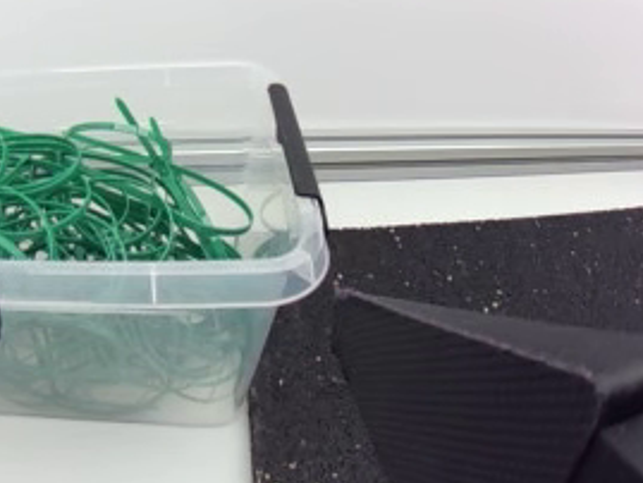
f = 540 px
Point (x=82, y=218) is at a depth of 27.8 cm.
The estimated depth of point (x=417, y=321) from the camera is 8.6 cm.
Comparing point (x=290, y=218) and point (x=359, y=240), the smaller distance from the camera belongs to point (x=290, y=218).
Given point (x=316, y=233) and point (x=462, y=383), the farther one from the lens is point (x=316, y=233).
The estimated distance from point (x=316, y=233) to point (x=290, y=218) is 1.9 cm.
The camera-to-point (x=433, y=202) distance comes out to 54.8 cm.
